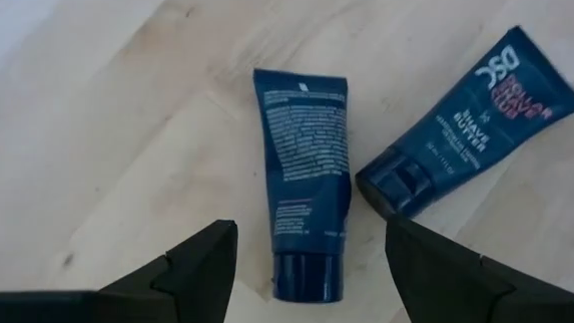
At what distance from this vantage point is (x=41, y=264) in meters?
0.150

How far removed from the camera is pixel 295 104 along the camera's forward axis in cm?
13.8

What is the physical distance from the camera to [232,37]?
0.535 ft

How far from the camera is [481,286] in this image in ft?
0.201

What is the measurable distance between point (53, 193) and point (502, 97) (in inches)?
8.28

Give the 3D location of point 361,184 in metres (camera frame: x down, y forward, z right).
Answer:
(0.009, 0.135, 0.031)

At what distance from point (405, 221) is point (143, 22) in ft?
0.518

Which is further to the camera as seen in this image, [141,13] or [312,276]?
[141,13]

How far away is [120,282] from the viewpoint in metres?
0.061

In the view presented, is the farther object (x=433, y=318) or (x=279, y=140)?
(x=279, y=140)

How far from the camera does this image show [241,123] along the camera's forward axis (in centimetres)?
15.6

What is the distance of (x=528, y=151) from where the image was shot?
0.147m

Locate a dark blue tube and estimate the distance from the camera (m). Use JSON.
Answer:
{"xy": [305, 181], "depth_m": 0.129}

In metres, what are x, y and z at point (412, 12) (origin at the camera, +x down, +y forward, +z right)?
(-0.073, 0.161, 0.061)

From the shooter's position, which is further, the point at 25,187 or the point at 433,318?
the point at 25,187

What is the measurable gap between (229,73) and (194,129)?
0.033 m

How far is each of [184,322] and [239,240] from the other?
85 millimetres

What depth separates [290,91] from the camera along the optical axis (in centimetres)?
14.0
